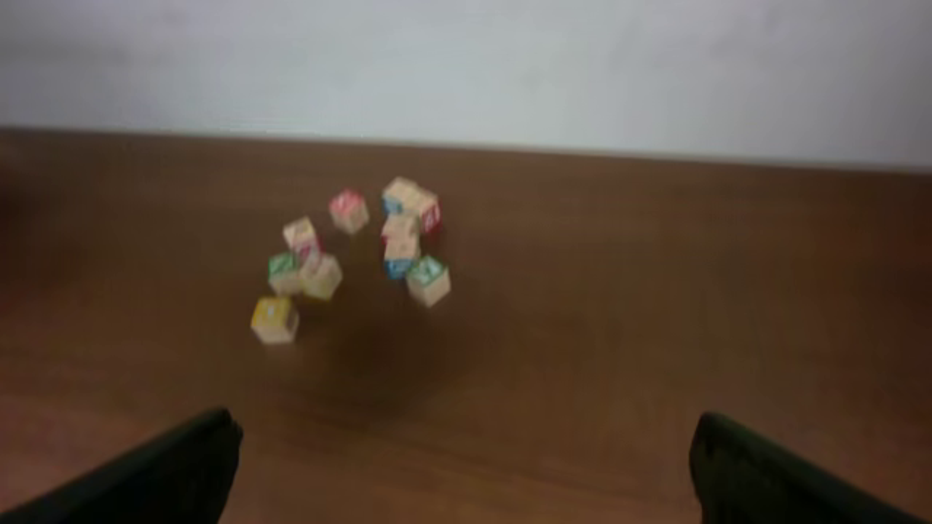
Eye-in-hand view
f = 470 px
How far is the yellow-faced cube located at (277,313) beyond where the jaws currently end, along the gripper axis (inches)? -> About 12.1 inches.
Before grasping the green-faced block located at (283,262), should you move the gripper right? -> No.
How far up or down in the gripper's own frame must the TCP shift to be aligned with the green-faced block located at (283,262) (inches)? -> 5.2 inches down.
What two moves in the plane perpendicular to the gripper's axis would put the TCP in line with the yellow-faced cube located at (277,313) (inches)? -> 6.9 inches to the left, then 6.2 inches down.
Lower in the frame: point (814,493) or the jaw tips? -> Point (814,493).
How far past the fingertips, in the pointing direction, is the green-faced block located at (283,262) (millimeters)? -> About 367 millimeters.
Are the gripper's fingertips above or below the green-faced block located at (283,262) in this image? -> Below.
